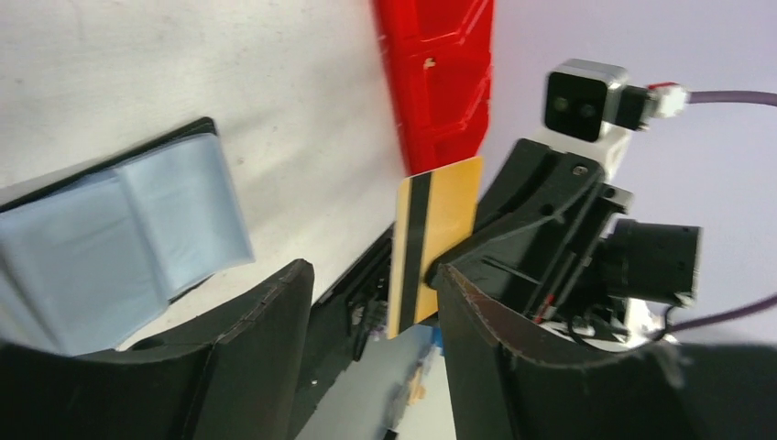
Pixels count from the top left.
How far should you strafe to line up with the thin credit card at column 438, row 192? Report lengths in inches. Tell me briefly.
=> Approximately 1.1 inches to the right.
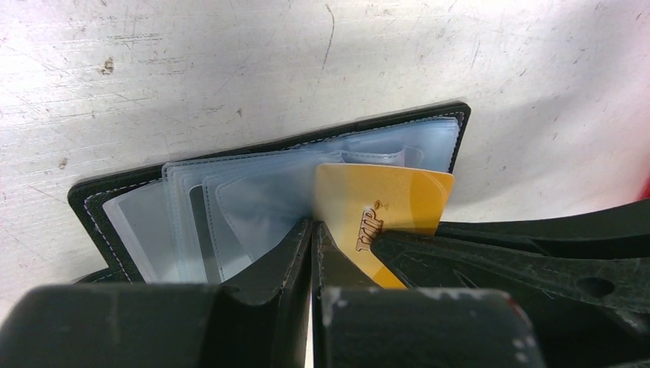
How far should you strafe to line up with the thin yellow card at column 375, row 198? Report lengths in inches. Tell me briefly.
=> Approximately 1.1 inches to the right.
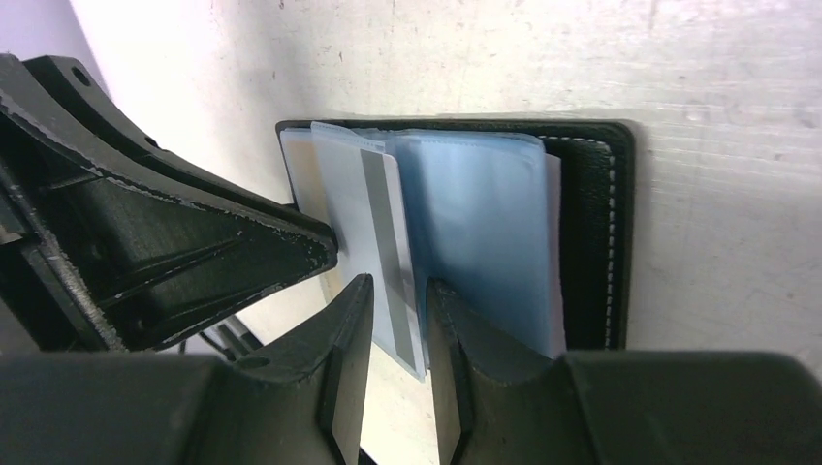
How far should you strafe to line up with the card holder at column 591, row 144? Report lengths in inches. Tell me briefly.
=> Approximately 1.6 inches to the right.
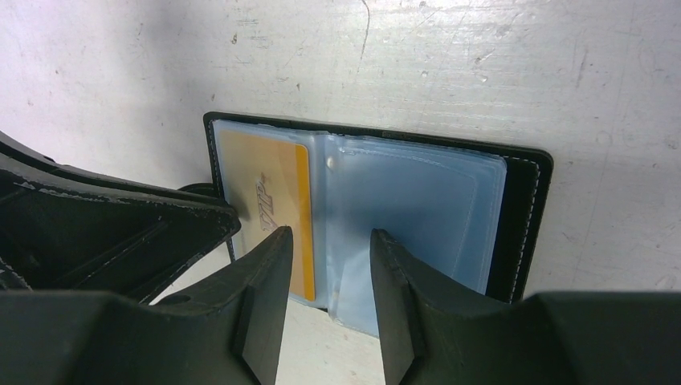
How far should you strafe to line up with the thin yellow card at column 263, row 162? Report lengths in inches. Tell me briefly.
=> Approximately 1.3 inches to the left.
